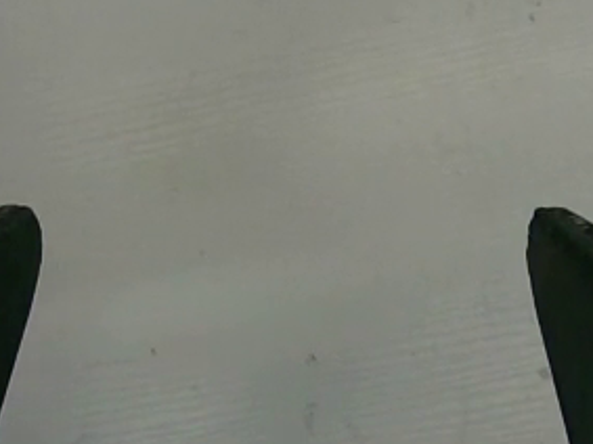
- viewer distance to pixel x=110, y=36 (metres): 0.328
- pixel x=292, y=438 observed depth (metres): 0.328
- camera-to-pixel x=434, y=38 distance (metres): 0.330
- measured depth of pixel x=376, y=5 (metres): 0.330
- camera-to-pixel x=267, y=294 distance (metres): 0.329
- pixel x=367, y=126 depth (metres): 0.329
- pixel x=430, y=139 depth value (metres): 0.330
